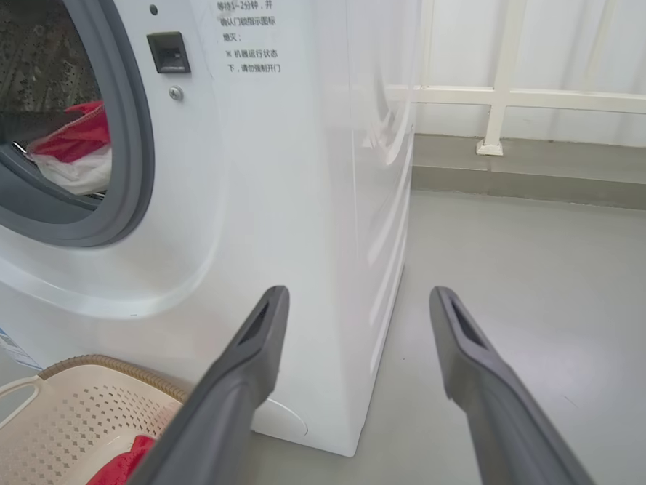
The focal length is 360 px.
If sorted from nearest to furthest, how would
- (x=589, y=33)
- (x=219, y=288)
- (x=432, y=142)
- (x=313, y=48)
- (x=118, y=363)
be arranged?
(x=313, y=48)
(x=219, y=288)
(x=118, y=363)
(x=589, y=33)
(x=432, y=142)

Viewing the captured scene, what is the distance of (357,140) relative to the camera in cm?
23.3

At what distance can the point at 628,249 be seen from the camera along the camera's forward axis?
69.7cm

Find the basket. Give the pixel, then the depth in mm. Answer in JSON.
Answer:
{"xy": [28, 429], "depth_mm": 427}

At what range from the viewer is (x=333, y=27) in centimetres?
16.7

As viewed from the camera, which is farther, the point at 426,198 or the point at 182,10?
the point at 426,198

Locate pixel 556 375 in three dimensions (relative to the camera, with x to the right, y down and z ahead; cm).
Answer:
(34.4, 19.7, 50.0)

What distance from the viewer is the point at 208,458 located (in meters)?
0.060

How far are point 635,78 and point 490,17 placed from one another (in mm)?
393

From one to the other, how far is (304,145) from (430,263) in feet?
1.969

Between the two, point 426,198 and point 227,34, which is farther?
point 426,198

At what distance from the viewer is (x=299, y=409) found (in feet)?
1.215

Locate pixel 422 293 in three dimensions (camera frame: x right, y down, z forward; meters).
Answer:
(0.188, 0.096, 0.664)

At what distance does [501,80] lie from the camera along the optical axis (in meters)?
0.835

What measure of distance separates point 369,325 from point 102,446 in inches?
15.97

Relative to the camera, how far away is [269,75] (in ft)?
0.561

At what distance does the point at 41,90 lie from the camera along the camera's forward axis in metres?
0.530

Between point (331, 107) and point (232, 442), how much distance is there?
15.9 cm
